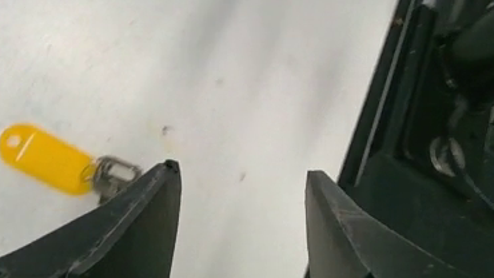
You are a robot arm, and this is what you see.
Query: Would an arrow drawn from the gripper pointing toward the yellow-tagged key seen at (x=30, y=149) aim to the left or right?
(A) right (B) left
Result: (B) left
Query: With the gripper at the image centre, which of its sides is less likely to bump the yellow-tagged key seen at (x=30, y=149), right or left?
(A) right (B) left
Result: (A) right
